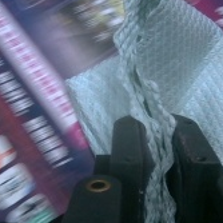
> How far back from the lens is the pale grey-green textured cloth at (184, 64)?
11.0 centimetres
> The cover at (10, 44) closer than 30 centimetres to the lens?
yes
> Distance to the point at (72, 15) exceeds distance to the point at (162, 76) by how much?
3.8 centimetres
> camera to the point at (209, 79) distance pls
10.7 centimetres
> Is the point at (58, 110) less than 9 centimetres out from the lens?
no
> what is distance between the cover at (10, 44) and the point at (118, 107)
7.0 centimetres
> Is it the case that the point at (118, 107) is closer to the camera than the point at (114, 177)?
no
> From the camera, how far is the point at (151, 126)?
9.3 centimetres
